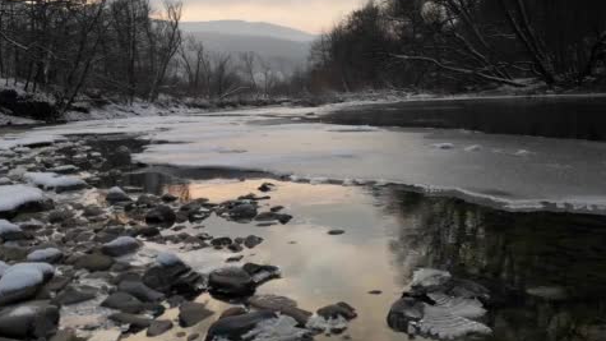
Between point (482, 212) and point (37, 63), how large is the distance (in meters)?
26.0

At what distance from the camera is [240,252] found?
4.30 m

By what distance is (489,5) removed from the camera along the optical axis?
107 ft

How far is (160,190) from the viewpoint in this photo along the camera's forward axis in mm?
7064

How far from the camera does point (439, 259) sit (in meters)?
4.04

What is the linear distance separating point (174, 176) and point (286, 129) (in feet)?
25.9

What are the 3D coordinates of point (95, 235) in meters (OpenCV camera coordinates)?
(-2.01, 0.63, 4.81)

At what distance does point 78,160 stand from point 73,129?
388 inches

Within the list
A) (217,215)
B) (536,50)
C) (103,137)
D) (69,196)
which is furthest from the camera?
(536,50)

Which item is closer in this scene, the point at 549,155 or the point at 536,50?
the point at 549,155

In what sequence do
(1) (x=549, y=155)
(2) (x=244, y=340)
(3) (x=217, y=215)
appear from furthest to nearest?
1. (1) (x=549, y=155)
2. (3) (x=217, y=215)
3. (2) (x=244, y=340)

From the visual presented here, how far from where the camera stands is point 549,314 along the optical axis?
3043 mm

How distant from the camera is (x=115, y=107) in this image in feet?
111

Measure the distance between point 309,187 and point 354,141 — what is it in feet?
15.9

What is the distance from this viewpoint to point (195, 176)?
801 centimetres

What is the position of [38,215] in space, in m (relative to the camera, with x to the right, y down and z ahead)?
(-3.02, 0.51, 5.67)

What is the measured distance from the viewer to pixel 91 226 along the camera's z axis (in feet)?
16.9

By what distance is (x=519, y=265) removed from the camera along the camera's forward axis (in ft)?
12.8

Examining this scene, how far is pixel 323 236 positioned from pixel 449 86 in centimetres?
4064

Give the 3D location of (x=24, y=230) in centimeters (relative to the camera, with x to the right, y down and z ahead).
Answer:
(-280, 60, 501)

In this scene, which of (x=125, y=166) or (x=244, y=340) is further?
(x=125, y=166)

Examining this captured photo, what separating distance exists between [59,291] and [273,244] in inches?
69.4

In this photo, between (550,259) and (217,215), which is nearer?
(550,259)
